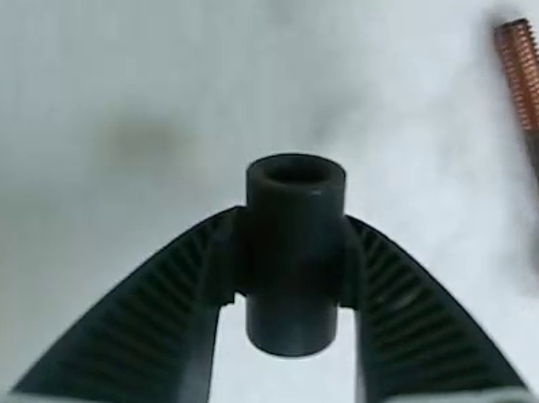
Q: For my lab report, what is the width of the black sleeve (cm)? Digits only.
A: 2
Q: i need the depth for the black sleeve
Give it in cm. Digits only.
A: 12
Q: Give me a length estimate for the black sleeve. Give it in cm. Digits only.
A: 4
